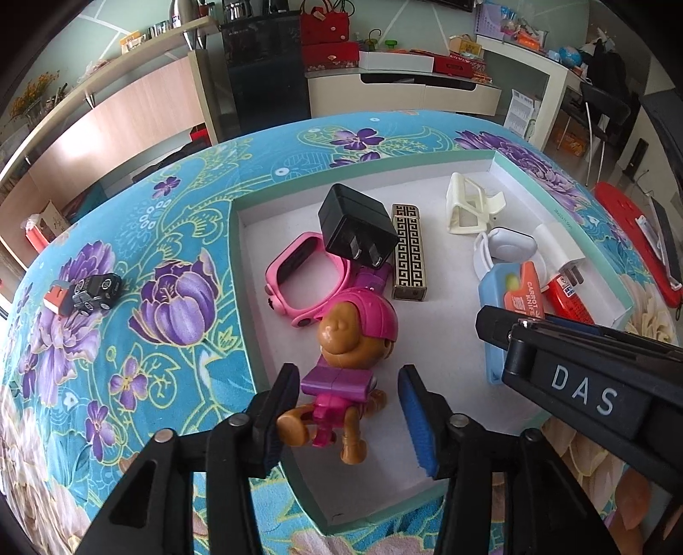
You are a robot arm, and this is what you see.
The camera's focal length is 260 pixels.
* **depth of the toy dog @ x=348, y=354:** 11 cm.
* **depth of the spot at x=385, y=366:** 14 cm.
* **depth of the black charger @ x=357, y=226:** 14 cm.
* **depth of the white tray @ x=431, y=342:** 15 cm.
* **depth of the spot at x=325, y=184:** 21 cm.
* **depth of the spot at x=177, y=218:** 22 cm.
